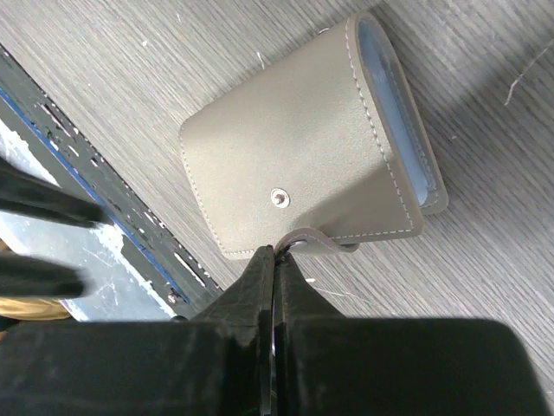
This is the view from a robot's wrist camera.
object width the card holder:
7.5 cm
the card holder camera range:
13.4 cm
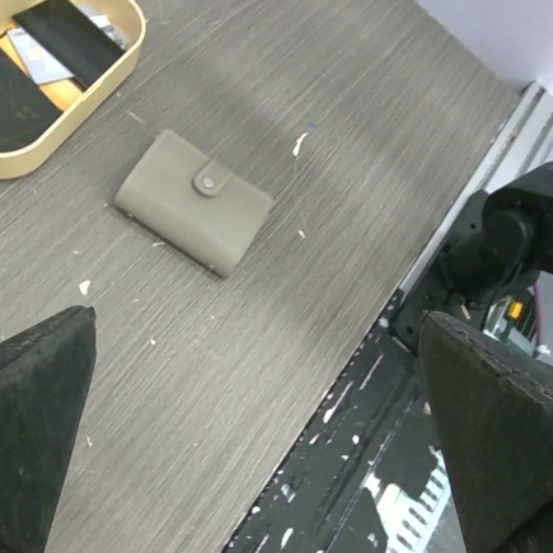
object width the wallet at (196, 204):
7.3 cm
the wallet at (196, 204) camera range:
41.8 cm
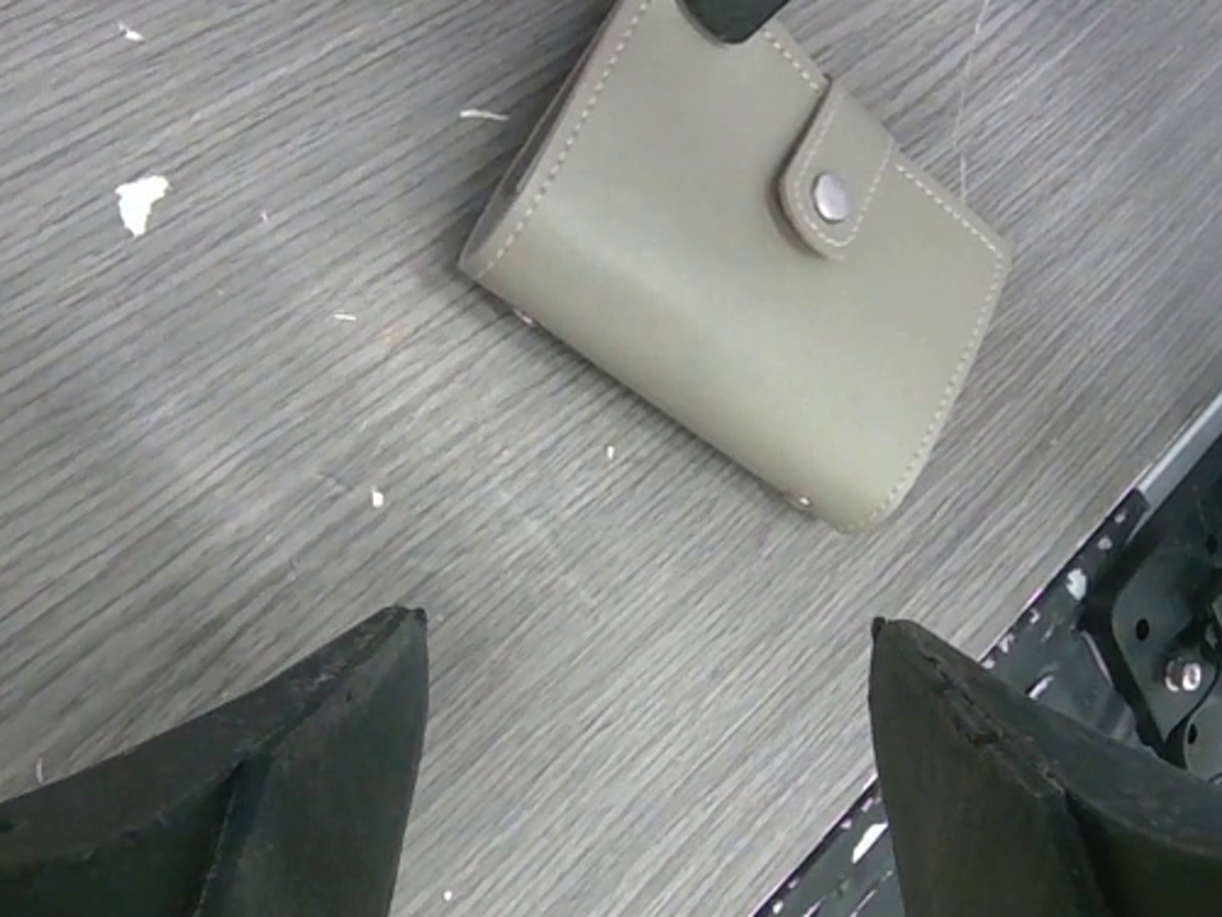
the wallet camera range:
19.6 cm
